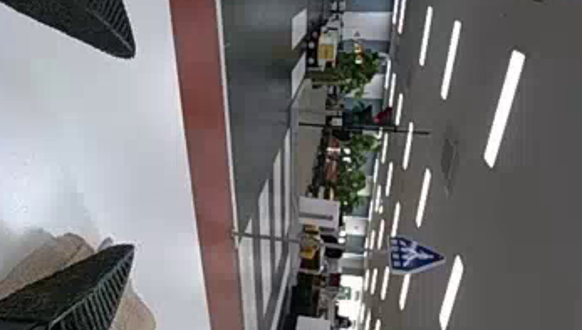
Which lies at a shorter distance from the camera: the point at (x=498, y=232) or the point at (x=435, y=253)? Tell me briefly.

It looks like the point at (x=435, y=253) is nearer.

which of the point at (x=467, y=171) and the point at (x=208, y=240) does the camera see from farther away
Tell me briefly.

The point at (x=467, y=171) is further away.

Identify whichever of the point at (x=509, y=248) and the point at (x=138, y=71) lies farther from the camera. Tell me briefly.

The point at (x=509, y=248) is deeper.

What depth would a depth sensor at the camera report for the point at (x=485, y=195)? Tell me briefly.

I'd estimate 4.26 meters.

